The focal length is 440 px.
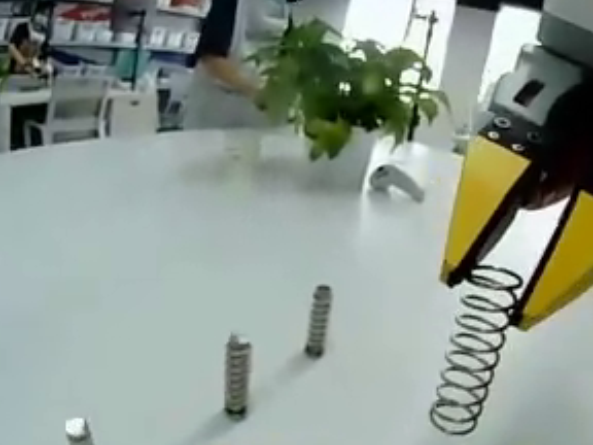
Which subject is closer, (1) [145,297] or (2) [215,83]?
(1) [145,297]

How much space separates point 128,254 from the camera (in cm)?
45.7

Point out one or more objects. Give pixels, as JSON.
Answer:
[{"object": "spring", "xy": [476, 351]}]

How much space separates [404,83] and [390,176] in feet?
0.64

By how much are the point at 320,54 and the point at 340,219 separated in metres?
0.35

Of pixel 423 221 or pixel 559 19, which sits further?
pixel 423 221

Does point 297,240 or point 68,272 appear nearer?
point 68,272

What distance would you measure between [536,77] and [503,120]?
3.9cm

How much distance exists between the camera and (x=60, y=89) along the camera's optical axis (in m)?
2.53

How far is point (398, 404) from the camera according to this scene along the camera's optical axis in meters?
0.27

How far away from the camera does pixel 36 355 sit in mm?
273

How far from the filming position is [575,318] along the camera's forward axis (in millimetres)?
419

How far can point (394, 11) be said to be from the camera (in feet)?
16.14

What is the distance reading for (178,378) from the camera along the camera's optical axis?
0.915 ft

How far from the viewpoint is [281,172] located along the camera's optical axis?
0.93 m

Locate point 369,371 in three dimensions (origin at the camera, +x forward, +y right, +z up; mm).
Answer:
(308, 52, -111)

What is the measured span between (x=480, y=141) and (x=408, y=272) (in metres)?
0.39

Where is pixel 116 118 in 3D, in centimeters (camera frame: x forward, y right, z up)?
(296.3, -134.8, 76.7)
